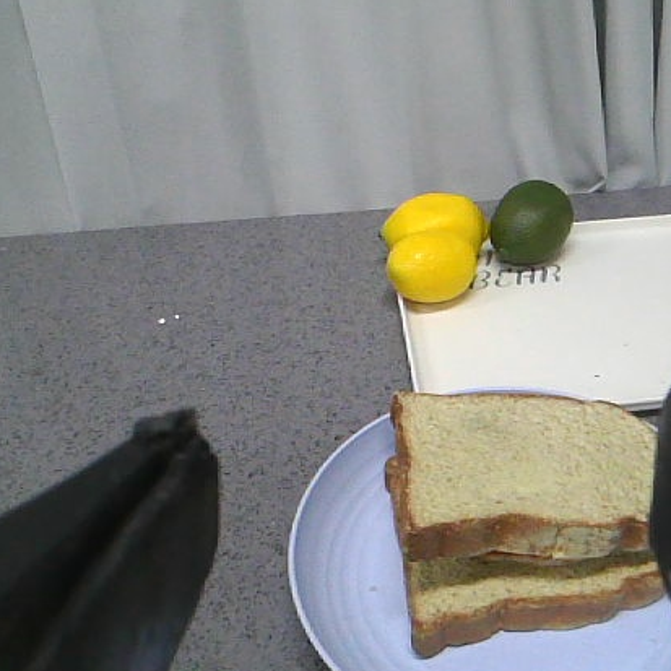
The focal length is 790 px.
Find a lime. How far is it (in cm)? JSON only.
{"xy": [533, 218], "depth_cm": 65.6}
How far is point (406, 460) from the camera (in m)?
0.391
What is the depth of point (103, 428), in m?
0.517
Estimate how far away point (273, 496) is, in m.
0.463
